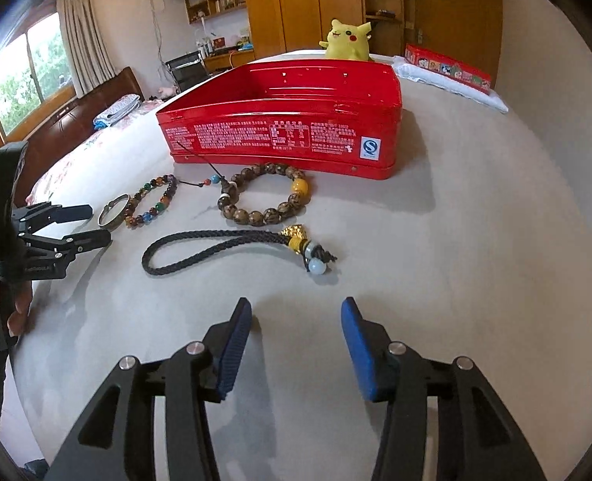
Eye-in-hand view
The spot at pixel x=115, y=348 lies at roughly 112 mm from the camera.
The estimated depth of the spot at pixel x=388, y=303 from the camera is 122 mm.
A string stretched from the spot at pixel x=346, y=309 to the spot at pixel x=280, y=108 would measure 152 mm.
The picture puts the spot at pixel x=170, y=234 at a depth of 172 mm.
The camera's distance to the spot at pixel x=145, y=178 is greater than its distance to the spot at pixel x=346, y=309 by 125 mm.
